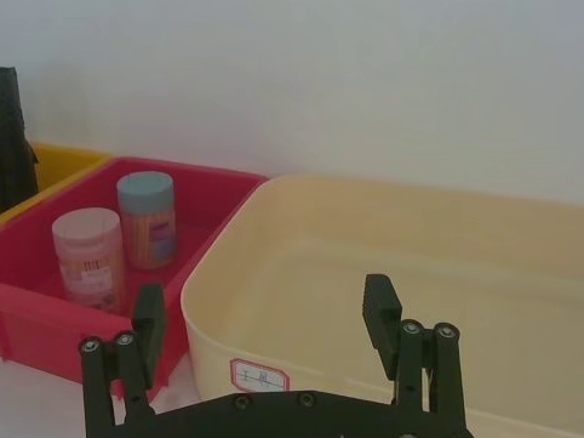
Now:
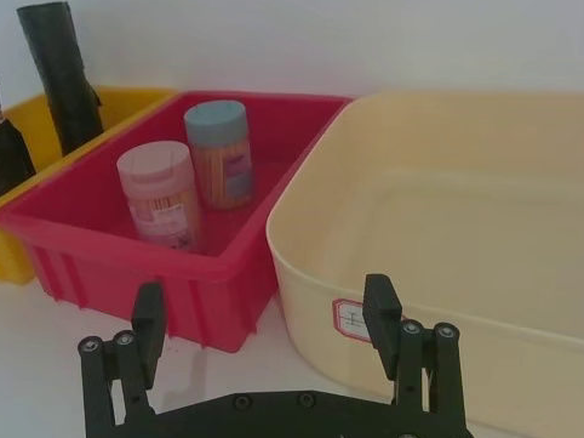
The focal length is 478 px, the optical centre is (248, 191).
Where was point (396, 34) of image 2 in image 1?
[306, 127]
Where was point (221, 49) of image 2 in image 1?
[155, 123]
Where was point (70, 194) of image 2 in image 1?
[3, 251]
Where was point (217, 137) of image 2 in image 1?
[145, 206]
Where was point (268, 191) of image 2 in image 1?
[189, 254]
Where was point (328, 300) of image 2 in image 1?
[227, 359]
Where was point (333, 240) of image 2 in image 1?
[243, 303]
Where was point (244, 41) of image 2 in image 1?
[176, 119]
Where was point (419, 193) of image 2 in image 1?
[320, 263]
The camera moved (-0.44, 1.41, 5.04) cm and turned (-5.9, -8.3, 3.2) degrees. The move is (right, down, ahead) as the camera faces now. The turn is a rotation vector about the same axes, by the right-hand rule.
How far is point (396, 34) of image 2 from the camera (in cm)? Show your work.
In image 1: (306, 127)
Lens distortion: small
With the camera's turn undone = (306, 127) rotated by (5.9, 8.3, -3.2) degrees = (375, 68)
Parallax in y = 68 - 34 = 34 px
Pixels from centre = 68 - 191 = -123 px
Depth = (focal length · move down - pixels from centre · move ahead) / parallax = (478 · 1.41 - (-123) · 5.04) / 34 = (673.98 - (-619.92)) / 34 = 1293.9 / 34 = 38.1 cm
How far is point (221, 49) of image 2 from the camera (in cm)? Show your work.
In image 1: (155, 123)
Lens distortion: small
With the camera's turn undone = (155, 123) rotated by (5.9, 8.3, -3.2) degrees = (219, 77)
Parallax in y = 77 - 49 = 28 px
Pixels from centre = 77 - 191 = -114 px
Depth = (focal length · move down - pixels from centre · move ahead) / parallax = (478 · 1.41 - (-114) · 5.04) / 28 = (673.98 - (-574.56)) / 28 = 1248.54 / 28 = 44.6 cm
